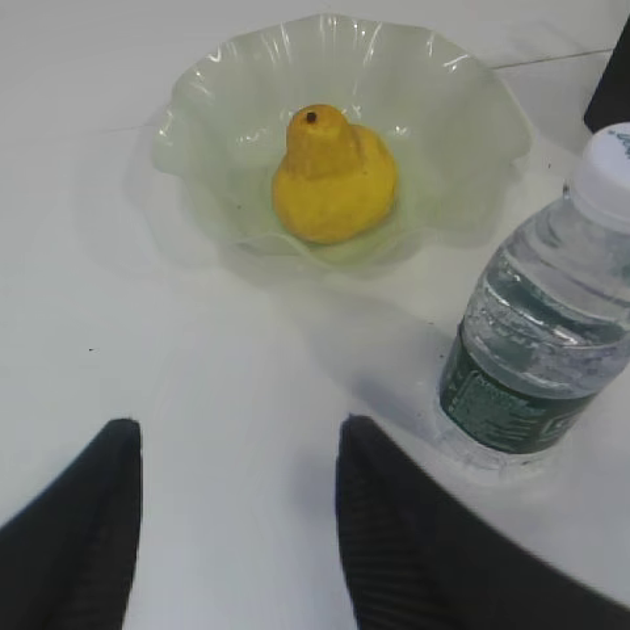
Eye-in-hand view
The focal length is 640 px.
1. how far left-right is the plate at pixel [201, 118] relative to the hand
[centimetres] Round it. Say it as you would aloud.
left by two centimetres
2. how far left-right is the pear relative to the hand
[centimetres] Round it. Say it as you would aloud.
right by six centimetres
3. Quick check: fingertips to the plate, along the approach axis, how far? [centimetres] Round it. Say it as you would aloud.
thirty-four centimetres
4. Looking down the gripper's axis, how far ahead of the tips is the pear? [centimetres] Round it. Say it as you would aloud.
twenty-six centimetres
